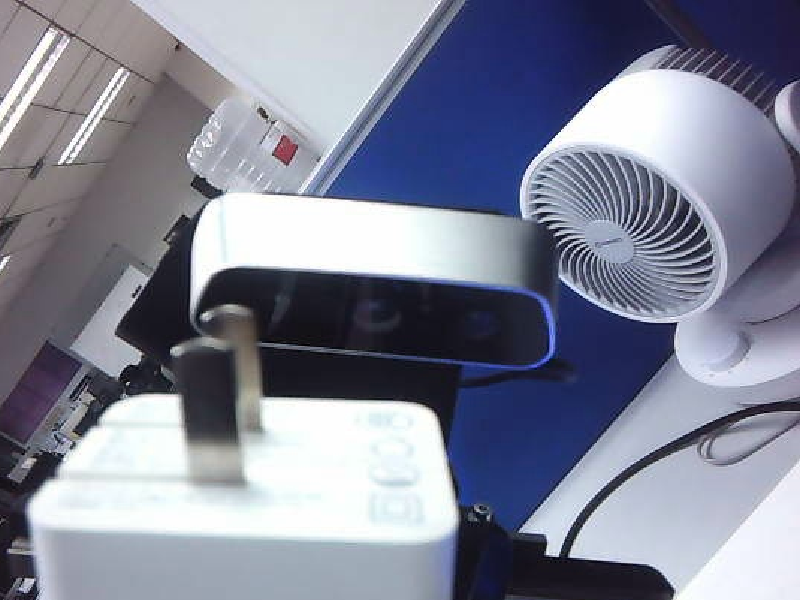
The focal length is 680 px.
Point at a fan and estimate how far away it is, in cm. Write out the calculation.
Position in the image: (661, 193)
Opposite edges: (660, 48), (660, 320)
Span in pixels = 320 − 48 = 272 px
Real span ≈ 22.0 cm
Distance = focal length × real span ÷ span in pixels = 680 × 22.0 ÷ 272 = 55.0 cm
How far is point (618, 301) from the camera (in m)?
0.600
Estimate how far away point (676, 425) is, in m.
0.658
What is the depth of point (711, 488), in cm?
58.1
